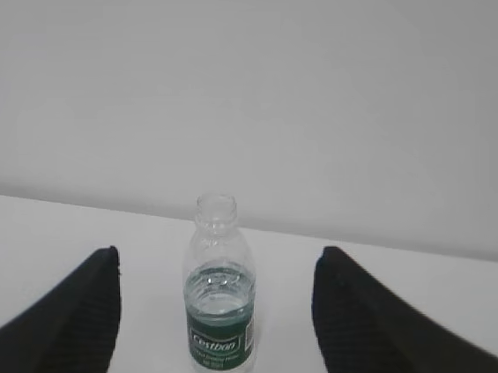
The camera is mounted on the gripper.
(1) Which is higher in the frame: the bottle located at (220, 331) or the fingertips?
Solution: The fingertips are higher in the frame.
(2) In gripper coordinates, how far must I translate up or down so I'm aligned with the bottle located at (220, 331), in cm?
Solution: Move 17.9 cm down.
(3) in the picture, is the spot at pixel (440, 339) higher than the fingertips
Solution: No.
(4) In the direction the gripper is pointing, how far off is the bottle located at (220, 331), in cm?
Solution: Looks like 15.7 cm.
